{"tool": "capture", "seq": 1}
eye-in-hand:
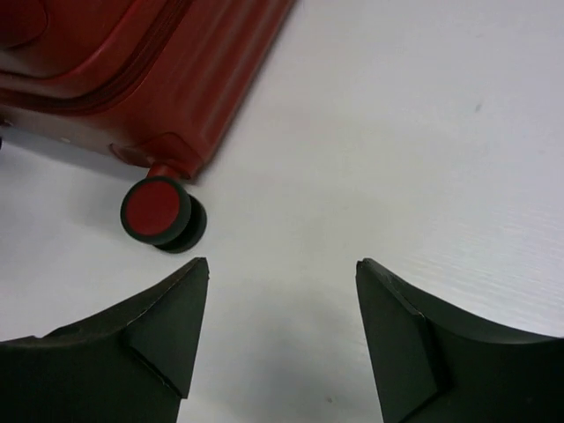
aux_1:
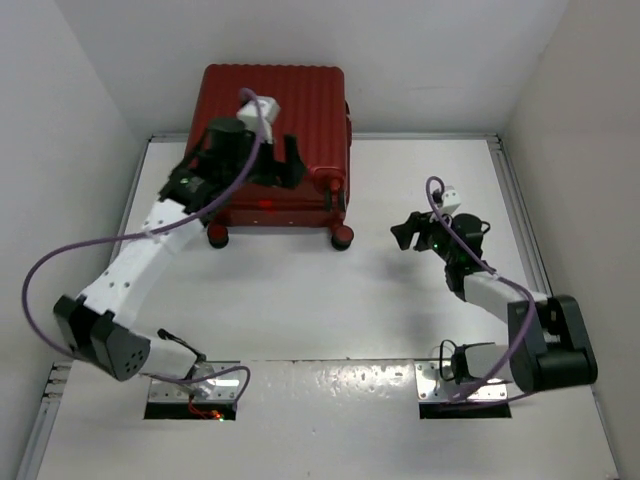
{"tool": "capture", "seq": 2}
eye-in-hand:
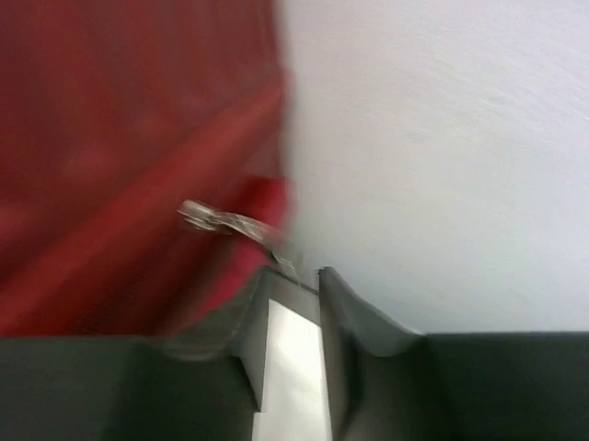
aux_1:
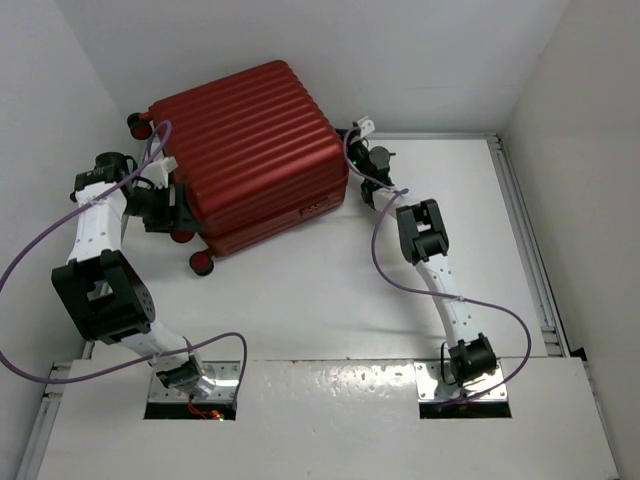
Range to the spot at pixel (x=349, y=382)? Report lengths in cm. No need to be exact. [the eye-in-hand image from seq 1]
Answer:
About 22 centimeters.
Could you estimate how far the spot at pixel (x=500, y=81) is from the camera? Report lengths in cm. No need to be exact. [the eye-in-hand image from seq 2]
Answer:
About 19 centimeters.
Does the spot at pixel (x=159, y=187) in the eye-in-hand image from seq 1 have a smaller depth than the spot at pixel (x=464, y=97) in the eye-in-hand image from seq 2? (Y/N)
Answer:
N.
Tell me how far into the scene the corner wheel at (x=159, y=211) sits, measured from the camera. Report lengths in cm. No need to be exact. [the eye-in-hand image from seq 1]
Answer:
About 27 centimeters.
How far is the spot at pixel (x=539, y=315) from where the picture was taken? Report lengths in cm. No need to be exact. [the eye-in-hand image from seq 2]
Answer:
About 22 centimeters.
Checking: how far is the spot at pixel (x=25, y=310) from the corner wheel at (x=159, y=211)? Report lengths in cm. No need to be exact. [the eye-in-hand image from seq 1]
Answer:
About 18 centimeters.
